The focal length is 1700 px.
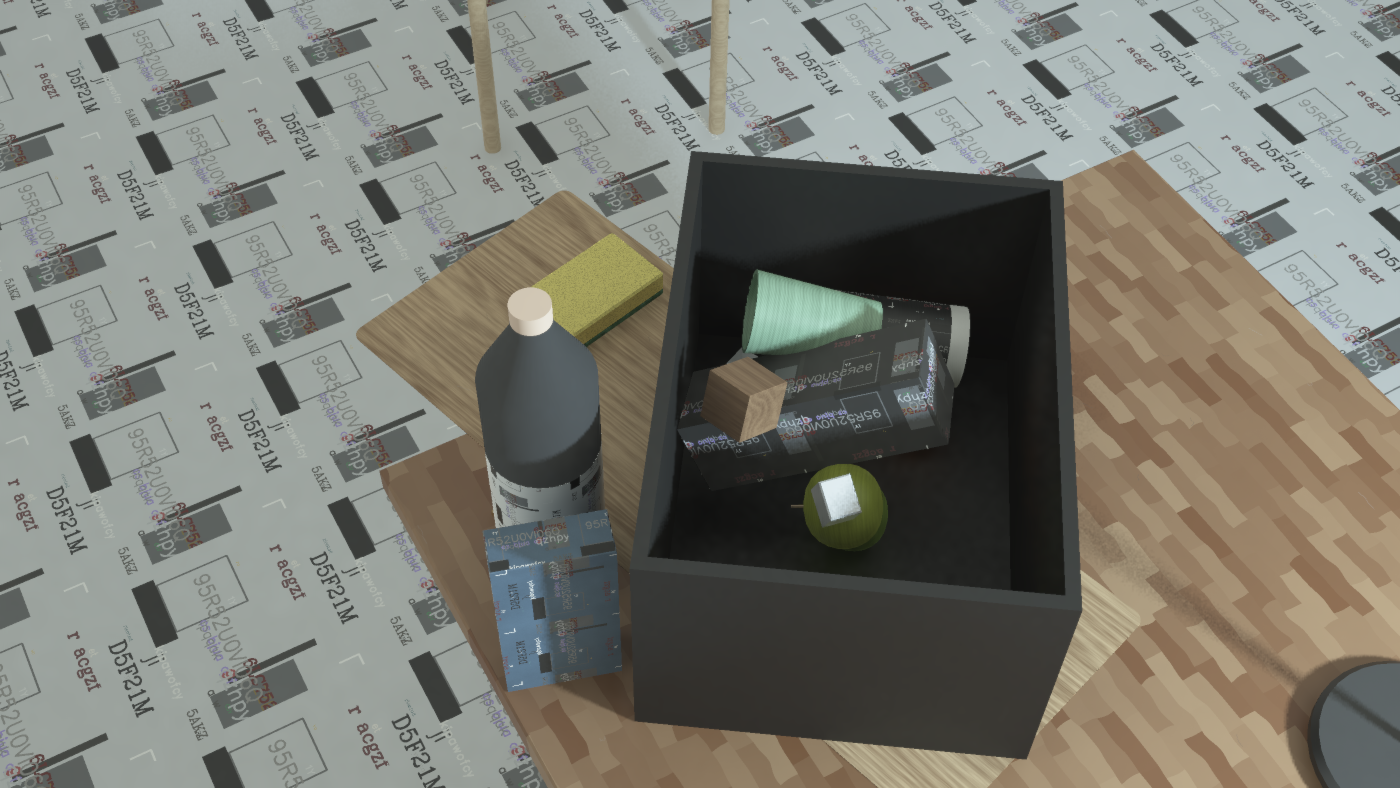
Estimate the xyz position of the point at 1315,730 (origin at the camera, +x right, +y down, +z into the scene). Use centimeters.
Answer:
(46.9, 25.6, 129.2)

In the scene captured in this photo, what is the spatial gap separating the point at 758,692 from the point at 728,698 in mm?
26

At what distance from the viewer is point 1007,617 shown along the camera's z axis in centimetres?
113.2

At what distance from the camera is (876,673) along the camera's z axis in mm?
1209

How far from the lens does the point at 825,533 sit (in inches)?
51.26

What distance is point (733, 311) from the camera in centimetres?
151.1

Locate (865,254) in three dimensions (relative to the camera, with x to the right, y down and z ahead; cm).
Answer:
(14.0, -11.8, 143.6)

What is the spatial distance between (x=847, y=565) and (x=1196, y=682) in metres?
0.29

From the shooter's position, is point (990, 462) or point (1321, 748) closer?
point (1321, 748)

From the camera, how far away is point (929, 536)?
4.624ft

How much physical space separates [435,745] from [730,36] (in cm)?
144.2

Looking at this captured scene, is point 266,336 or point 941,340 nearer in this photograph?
point 941,340

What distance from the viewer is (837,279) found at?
57.64 inches

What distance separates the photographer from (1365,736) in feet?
4.22

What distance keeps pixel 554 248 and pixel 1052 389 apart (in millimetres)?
548

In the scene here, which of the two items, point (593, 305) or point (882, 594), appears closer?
point (882, 594)

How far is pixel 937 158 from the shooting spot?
2.85 metres
